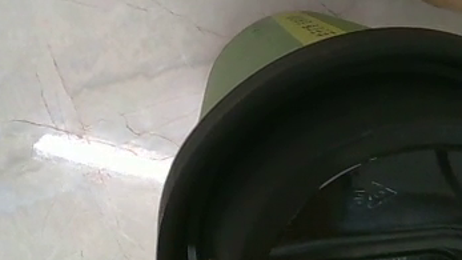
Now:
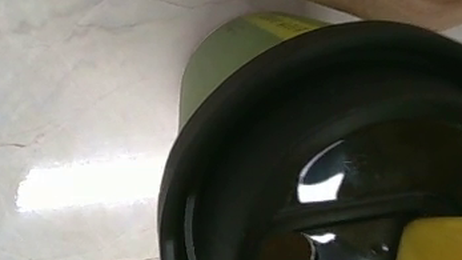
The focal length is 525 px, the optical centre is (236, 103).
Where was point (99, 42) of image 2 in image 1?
hidden
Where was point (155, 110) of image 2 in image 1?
hidden
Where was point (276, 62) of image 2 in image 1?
moved
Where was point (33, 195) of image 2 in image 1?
hidden
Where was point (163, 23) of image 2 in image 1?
hidden
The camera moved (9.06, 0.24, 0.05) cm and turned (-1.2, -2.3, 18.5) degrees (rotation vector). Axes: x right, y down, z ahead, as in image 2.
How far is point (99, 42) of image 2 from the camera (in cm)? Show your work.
Same point in image 1: hidden, so can't triangulate
Depth ≈ 20.2 cm
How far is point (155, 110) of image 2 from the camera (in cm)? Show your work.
Same point in image 1: hidden, so can't triangulate
Depth ≈ 21.3 cm
